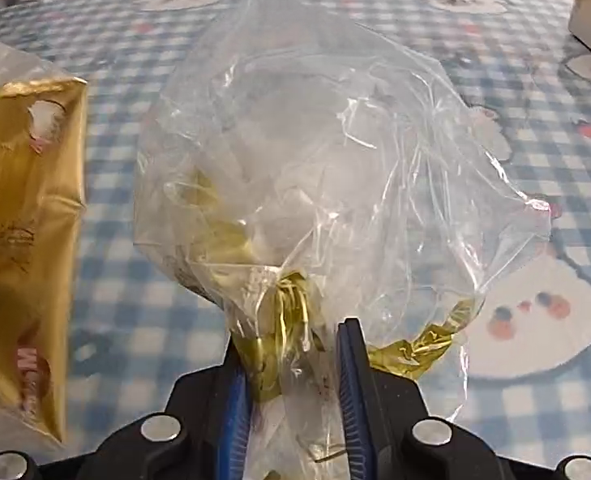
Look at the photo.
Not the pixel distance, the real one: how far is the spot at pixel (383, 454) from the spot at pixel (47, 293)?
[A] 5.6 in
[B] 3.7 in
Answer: [A] 5.6 in
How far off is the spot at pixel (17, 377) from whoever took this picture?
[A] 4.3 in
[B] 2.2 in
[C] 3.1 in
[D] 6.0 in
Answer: [D] 6.0 in
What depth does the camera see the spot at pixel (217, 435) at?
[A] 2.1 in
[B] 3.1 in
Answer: [B] 3.1 in
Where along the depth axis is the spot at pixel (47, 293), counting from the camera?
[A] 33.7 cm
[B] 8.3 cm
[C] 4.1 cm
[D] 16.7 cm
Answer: [D] 16.7 cm
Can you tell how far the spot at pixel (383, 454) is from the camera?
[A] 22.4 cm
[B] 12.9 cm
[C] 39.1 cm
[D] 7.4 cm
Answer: [D] 7.4 cm
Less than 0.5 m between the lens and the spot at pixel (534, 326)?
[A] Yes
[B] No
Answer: [A] Yes
